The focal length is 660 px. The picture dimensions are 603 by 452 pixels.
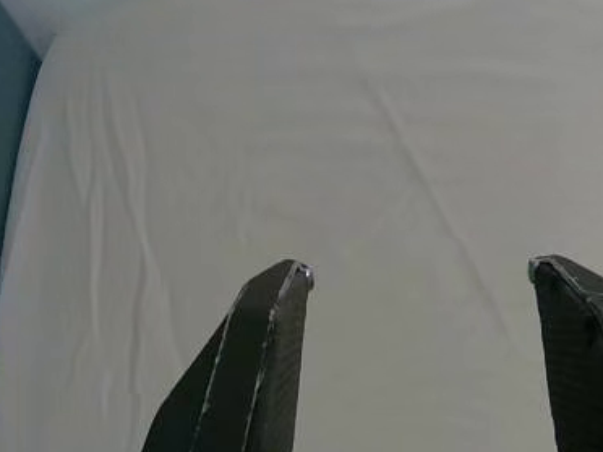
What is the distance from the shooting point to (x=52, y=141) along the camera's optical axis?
2.356 feet

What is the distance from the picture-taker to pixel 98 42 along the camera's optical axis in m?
0.814

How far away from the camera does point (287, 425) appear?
3.58 inches

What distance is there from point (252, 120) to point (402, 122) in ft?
0.502

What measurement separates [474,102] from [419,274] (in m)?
0.176

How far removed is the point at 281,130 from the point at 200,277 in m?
0.163

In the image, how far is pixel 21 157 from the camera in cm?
71.7

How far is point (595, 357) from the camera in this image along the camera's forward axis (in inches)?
3.11

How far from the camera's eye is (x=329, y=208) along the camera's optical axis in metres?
0.545

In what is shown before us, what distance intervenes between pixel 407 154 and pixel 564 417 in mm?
472

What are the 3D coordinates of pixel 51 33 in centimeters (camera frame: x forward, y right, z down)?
(89.0, -32.4, -25.2)

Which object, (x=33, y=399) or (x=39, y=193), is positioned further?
(x=39, y=193)

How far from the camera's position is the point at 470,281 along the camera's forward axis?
0.461 meters

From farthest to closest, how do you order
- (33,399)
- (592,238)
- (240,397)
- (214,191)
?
(214,191) → (33,399) → (592,238) → (240,397)

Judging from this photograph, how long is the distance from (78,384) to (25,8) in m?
0.577

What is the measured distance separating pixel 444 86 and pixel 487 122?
63 millimetres

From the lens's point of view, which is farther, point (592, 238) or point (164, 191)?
point (164, 191)

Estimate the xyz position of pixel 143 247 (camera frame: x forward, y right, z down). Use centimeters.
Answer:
(59.0, -13.5, 1.8)

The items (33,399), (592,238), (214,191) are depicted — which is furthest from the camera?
(214,191)

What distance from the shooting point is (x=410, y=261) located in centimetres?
48.9

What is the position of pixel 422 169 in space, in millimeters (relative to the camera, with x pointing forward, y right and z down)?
(536, 100, -47)

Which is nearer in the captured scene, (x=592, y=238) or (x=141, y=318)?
(x=592, y=238)

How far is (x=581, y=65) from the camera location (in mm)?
543
